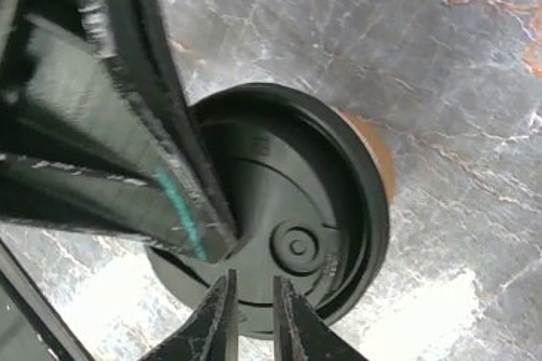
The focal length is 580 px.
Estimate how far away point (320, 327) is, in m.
0.11
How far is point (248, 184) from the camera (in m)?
0.18
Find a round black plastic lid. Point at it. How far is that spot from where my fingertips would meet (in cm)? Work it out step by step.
Where the fingertips would meet: pixel (254, 289), depth ≈ 14.9 cm
Round black plastic lid: pixel (302, 185), depth ≈ 17.1 cm
Ahead = object depth - fingertip depth = 17.1 - 14.9 = 2.2 cm
Right of the fingertips ≈ 1.4 cm
Down from the fingertips ≈ -2.7 cm
Distance = √(ahead² + right² + down²) = √(2.2² + 1.4² + (-2.7)²) = 3.8 cm
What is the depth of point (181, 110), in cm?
15.6
